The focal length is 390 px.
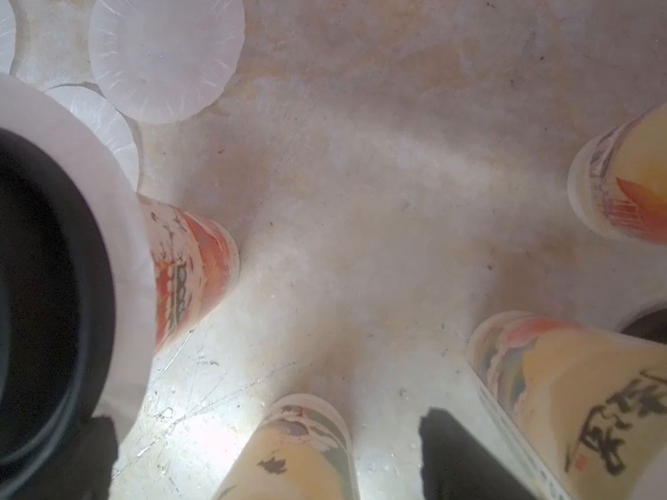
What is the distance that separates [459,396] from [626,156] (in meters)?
0.147

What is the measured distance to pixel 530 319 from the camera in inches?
8.79

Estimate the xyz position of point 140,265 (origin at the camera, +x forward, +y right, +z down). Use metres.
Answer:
(0.086, -0.046, 0.003)

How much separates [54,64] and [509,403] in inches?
13.68

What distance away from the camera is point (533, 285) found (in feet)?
0.843

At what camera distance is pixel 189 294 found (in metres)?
0.152

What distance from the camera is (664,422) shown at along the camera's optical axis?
107 mm

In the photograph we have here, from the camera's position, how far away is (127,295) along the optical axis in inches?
3.35

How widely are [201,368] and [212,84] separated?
181 mm

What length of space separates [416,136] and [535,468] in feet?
0.564

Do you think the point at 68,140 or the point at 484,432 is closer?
the point at 68,140

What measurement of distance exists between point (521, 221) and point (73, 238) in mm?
244

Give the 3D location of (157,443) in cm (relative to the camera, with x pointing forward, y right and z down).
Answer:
(26.1, -12.4, 12.6)

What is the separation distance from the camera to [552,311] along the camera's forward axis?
25.7 cm

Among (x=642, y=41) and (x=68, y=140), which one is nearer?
(x=68, y=140)

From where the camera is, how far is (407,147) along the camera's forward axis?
25.6 centimetres

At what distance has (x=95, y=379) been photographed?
82mm

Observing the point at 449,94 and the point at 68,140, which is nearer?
the point at 68,140

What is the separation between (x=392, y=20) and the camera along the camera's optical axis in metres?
0.254

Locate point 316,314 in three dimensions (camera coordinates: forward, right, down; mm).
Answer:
(258, -12, 38)

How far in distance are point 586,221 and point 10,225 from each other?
0.276 metres
